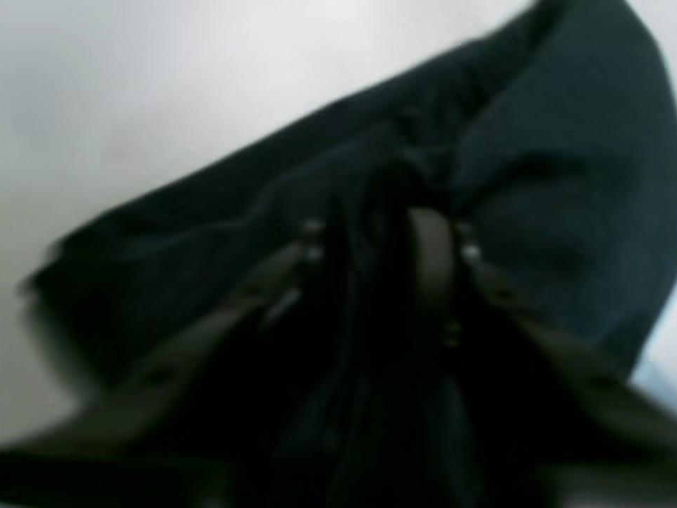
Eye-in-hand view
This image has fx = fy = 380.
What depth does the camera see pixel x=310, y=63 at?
Its depth is about 142 mm.
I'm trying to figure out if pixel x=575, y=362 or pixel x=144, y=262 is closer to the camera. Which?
That's pixel x=575, y=362.
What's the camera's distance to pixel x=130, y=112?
Estimated at 124 mm.
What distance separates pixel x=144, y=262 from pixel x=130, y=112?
Best guess: 47 mm.
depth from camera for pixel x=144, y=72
I'd estimate 125 mm.
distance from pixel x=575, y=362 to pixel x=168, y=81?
Approximately 136 mm.
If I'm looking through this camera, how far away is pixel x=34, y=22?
117 mm, roughly.
